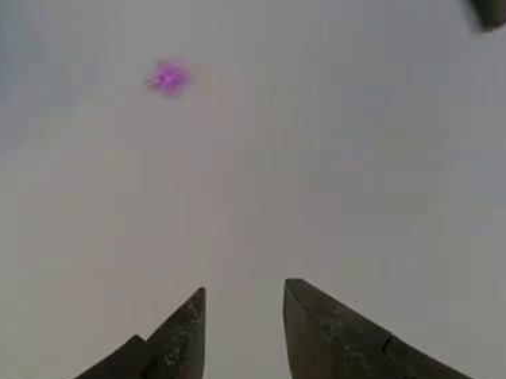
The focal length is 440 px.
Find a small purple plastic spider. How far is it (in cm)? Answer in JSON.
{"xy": [170, 78], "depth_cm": 31.8}
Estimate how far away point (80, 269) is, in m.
0.284
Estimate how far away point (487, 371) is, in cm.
26.4
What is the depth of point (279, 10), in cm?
33.2
